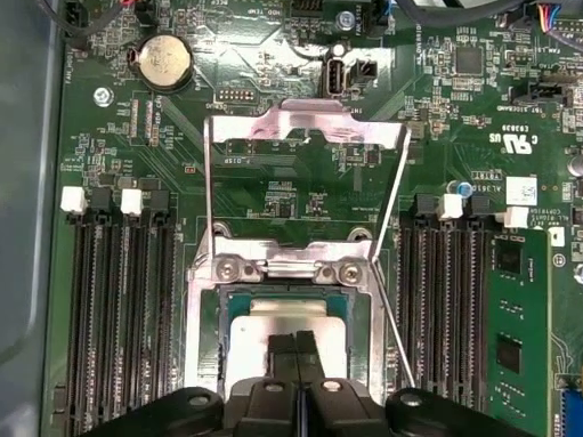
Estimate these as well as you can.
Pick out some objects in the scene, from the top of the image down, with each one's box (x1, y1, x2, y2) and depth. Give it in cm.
- metal CPU socket bracket: [184, 99, 415, 400], 16.8 cm
- black RAM slot: [149, 216, 175, 400], 17.1 cm
- black RAM slot: [66, 222, 97, 437], 16.8 cm
- black RAM slot: [122, 226, 149, 412], 17.0 cm
- black RAM slot: [95, 226, 121, 423], 16.9 cm

